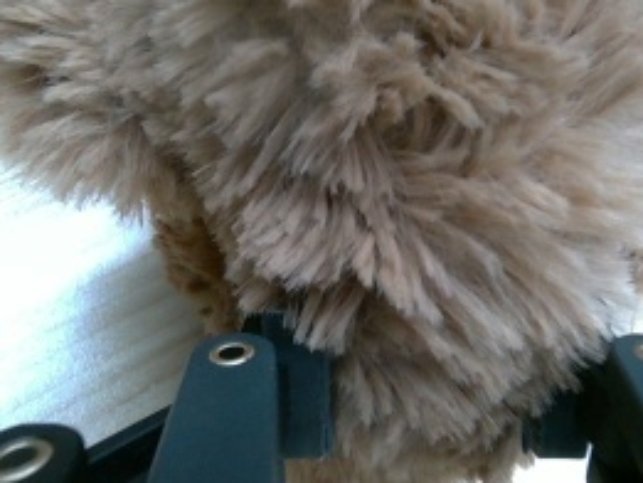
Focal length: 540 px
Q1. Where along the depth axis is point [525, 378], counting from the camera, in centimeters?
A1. About 7.3cm from the camera.

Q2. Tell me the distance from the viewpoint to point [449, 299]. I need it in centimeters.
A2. Point [449, 299] sits about 6.9cm away.

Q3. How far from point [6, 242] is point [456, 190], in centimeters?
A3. Approximately 13.5cm.

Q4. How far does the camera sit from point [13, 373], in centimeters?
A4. Looks like 14.0cm.

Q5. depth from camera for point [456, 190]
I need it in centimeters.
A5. Point [456, 190] sits about 6.8cm away.

